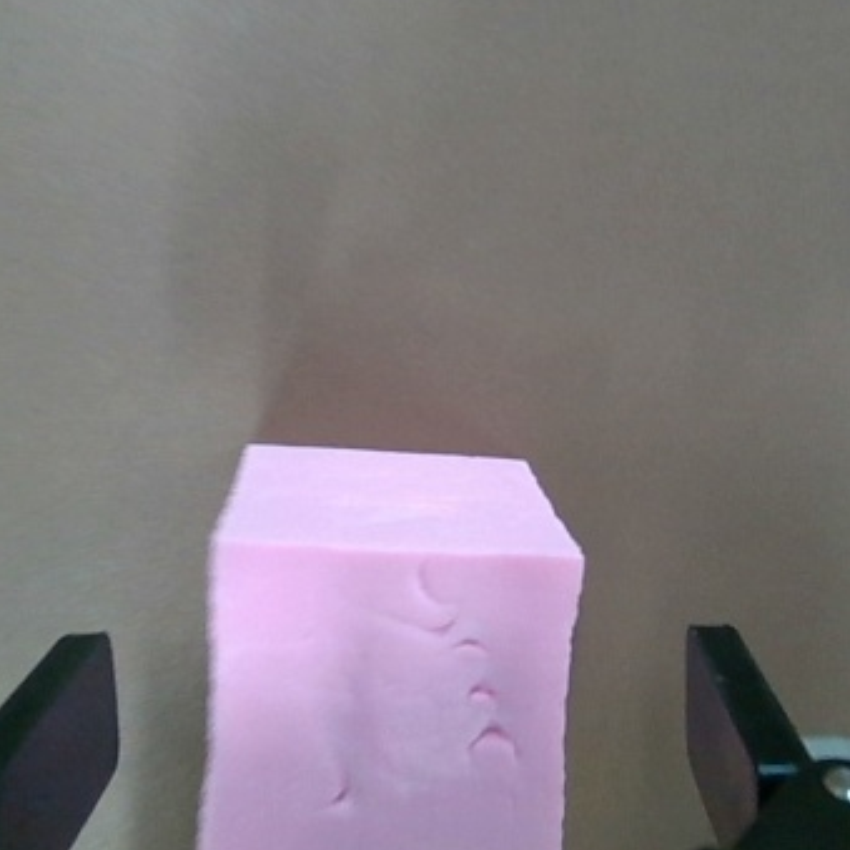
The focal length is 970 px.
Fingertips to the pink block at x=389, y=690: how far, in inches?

The fingertips are 0.6 inches from the pink block at x=389, y=690.

